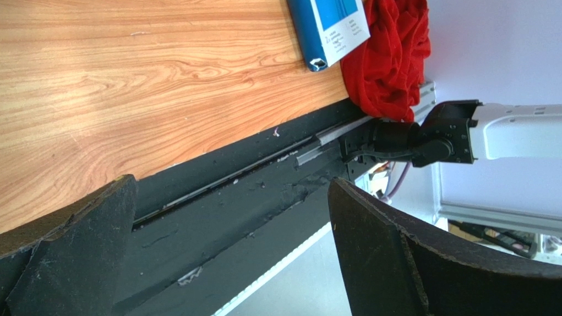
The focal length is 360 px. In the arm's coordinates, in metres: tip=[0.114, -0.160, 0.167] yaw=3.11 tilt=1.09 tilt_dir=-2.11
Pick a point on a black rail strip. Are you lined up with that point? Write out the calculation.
Black rail strip: at (249, 210)
Spot straight below the gripper: (86, 163)
Offset right in the picture ≈ 0.176 m
Offset up in the picture ≈ -0.056 m
Picture right, in the arm's axes = (cos(yaw), sin(yaw)) = (cos(3.11), sin(3.11)) = (-1.000, 0.032)
Picture up, in the arm's axes = (-sin(yaw), cos(yaw)) = (-0.032, -1.000)
Move = offset right × picture right + offset up × picture up = 0.176 × (-1.000, 0.032) + (-0.056) × (-0.032, -1.000) = (-0.174, 0.062) m
New position = tip + move = (0.114, -0.160) + (-0.174, 0.062) = (-0.060, -0.098) m
Length of the move = √((-0.174)² + 0.062²) = 0.185 m
Lined up (within 0.02 m)? 0.185 ≥ 0.02, so no
